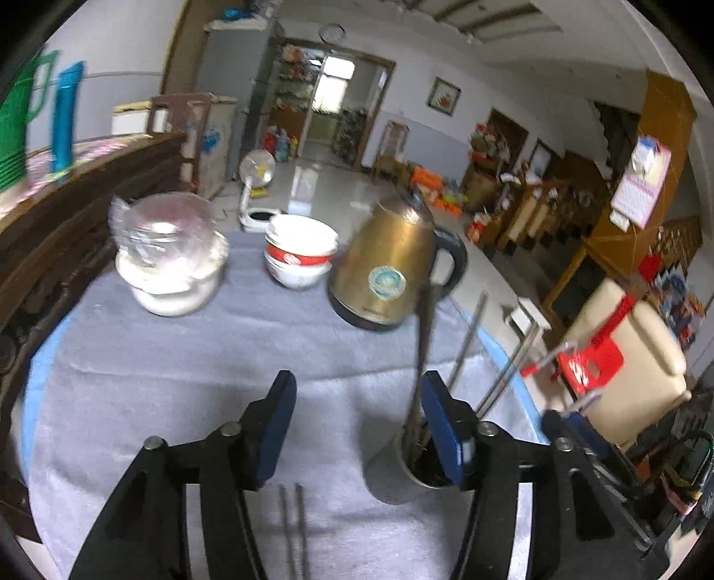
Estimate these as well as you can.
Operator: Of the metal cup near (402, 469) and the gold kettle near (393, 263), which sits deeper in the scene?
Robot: The gold kettle
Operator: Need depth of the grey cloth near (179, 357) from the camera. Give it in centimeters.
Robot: 31.5cm
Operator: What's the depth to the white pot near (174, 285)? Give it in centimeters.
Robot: 30.0cm
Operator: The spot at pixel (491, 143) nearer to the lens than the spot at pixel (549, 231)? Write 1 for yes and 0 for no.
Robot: 0
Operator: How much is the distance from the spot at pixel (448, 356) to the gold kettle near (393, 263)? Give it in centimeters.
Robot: 21.0cm
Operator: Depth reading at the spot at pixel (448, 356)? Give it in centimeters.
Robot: 48.2cm
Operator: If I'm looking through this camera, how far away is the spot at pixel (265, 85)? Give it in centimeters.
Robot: 218.4cm
